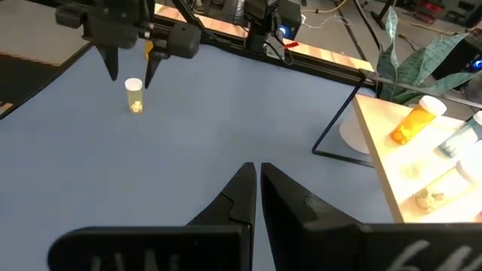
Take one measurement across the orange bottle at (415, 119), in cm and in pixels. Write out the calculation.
True size ≈ 2.4 cm
Edge pixels: (409, 113), (424, 127)
Apparent size = √((424 − 409)² + (127 − 113)²) = 21 px
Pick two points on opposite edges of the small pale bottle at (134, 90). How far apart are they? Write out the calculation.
True size ≈ 6.5 cm
Edge pixels: (134, 77), (134, 113)
Apparent size = 113 − 77 = 36 px
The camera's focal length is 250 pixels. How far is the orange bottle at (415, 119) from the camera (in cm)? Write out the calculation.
Depth = focal length × true size ÷ apparent size = 250 × 2.4 ÷ 21 = 28.6 cm
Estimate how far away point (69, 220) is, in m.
0.302
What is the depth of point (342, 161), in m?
0.480
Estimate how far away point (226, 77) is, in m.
0.582
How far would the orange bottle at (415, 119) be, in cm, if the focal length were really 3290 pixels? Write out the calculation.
Depth = focal length × true size ÷ apparent size = 3290 × 2.4 ÷ 21 = 376.0 cm
